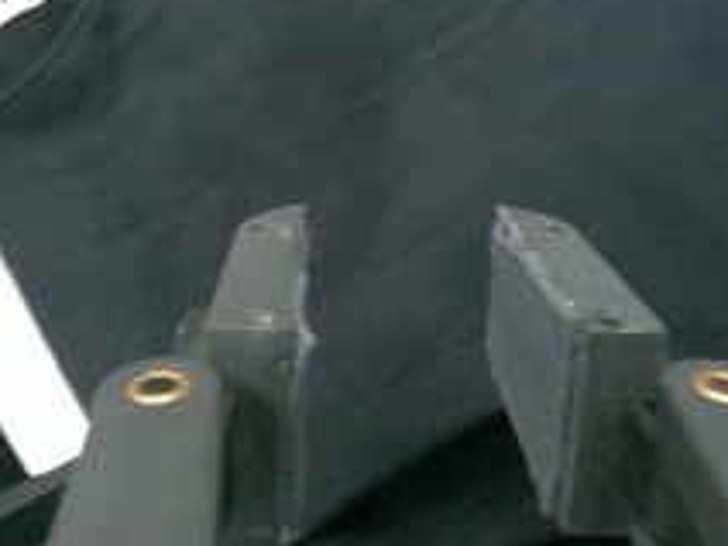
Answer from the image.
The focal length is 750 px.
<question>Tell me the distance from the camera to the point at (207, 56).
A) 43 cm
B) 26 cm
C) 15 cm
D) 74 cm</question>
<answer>B</answer>
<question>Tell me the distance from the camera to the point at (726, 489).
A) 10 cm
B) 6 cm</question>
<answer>B</answer>
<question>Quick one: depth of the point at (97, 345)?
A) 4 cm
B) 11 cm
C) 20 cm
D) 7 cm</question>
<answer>C</answer>
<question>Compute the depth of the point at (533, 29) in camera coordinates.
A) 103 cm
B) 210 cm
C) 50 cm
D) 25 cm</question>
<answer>D</answer>
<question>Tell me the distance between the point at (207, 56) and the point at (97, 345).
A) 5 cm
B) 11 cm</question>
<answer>B</answer>
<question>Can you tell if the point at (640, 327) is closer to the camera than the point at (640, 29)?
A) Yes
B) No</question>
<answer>A</answer>
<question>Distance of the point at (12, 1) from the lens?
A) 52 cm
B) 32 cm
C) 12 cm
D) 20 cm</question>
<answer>B</answer>
